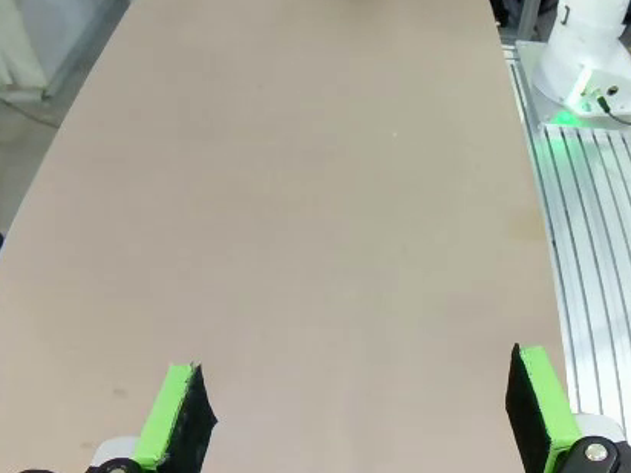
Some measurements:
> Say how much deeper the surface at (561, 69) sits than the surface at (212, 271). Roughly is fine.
0.32m
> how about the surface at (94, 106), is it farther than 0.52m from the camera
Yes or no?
Yes
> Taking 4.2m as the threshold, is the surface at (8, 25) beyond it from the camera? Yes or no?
No
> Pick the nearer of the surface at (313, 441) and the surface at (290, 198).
The surface at (313, 441)
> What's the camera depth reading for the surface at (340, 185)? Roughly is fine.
0.62m
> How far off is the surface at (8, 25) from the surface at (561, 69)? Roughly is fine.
1.97m
